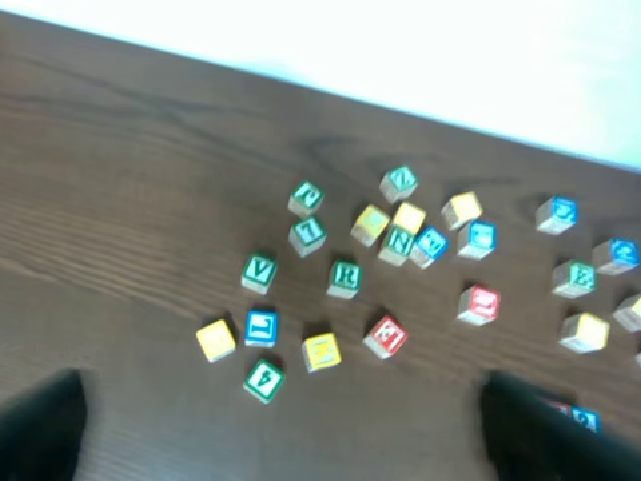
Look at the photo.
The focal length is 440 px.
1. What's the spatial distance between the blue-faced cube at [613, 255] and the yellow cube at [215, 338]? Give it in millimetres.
I get 471 mm.
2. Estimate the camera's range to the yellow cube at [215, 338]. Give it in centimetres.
That's 43.2 cm.
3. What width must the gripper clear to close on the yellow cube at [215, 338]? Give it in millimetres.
Maybe 31 mm.
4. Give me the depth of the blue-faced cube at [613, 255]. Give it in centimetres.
That's 50.7 cm.
